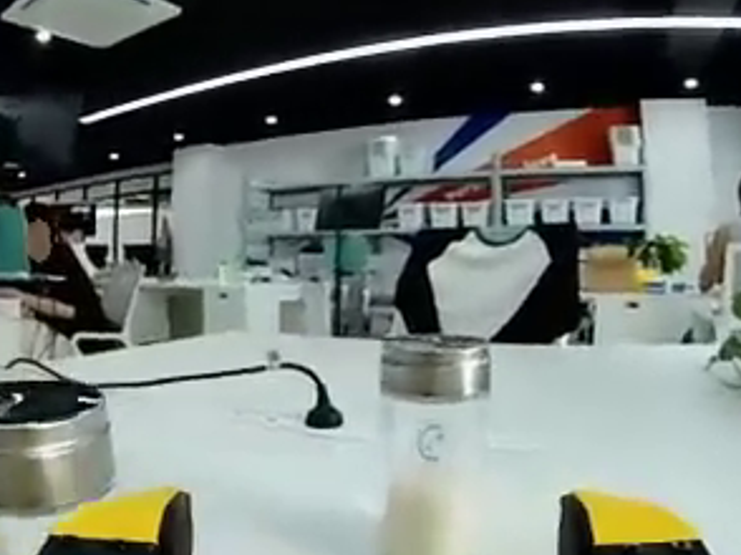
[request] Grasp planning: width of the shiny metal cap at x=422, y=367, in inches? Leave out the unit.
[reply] 1.1
